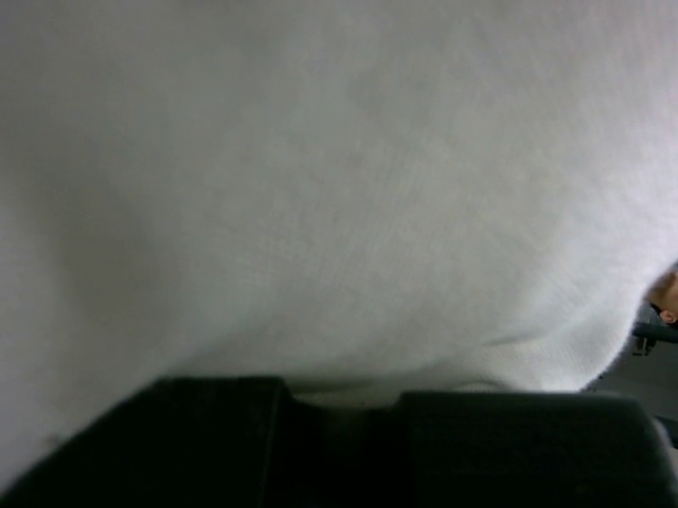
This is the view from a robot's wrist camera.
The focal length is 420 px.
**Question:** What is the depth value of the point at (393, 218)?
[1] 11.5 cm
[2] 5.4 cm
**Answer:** 1

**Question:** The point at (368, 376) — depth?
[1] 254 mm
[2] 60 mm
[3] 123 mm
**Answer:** 3

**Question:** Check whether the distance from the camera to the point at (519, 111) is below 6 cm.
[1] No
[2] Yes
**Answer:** 1

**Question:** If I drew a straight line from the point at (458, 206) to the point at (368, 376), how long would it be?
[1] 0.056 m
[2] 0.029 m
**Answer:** 1

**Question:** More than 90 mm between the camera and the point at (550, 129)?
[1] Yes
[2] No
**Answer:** 1

